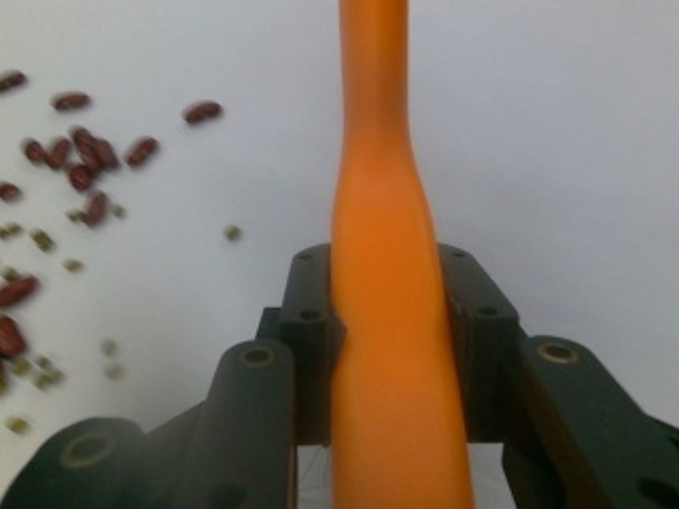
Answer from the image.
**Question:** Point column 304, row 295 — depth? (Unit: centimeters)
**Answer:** roughly 8.4 centimeters

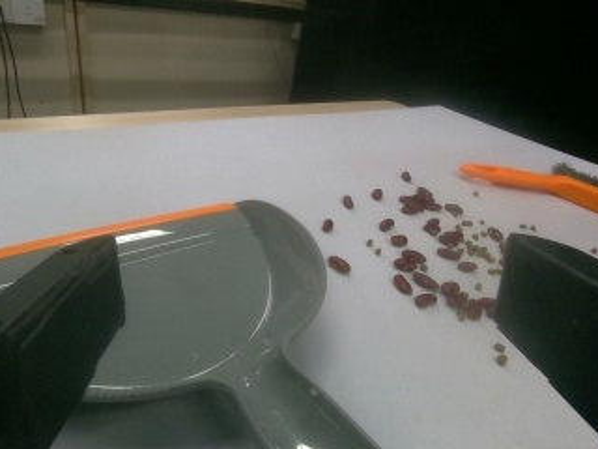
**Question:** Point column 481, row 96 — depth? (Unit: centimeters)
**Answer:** roughly 104.5 centimeters

